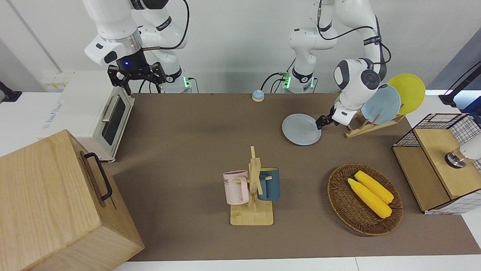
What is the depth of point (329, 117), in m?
0.97
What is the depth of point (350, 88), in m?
0.81
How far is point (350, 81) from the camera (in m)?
0.81
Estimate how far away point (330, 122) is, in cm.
98.7
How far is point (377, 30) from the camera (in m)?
0.83
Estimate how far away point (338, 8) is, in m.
0.82
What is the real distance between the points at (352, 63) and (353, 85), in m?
0.09
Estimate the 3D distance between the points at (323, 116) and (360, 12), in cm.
39.1
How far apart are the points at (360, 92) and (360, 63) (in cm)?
12.4
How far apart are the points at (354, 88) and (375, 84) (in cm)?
6.0
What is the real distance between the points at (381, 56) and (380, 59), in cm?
1.3
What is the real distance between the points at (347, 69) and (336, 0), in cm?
25.6
